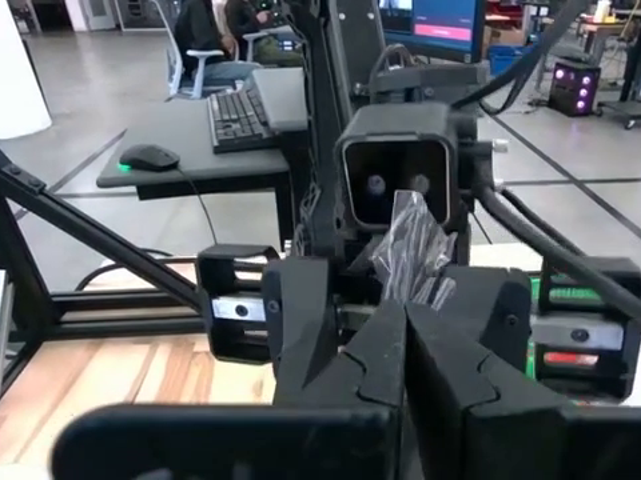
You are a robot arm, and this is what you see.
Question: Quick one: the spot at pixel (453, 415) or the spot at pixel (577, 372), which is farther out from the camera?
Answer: The spot at pixel (577, 372).

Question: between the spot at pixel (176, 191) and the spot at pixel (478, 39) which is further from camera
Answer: The spot at pixel (176, 191).

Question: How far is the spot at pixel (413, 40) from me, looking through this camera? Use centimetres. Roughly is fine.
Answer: Around 82 cm.

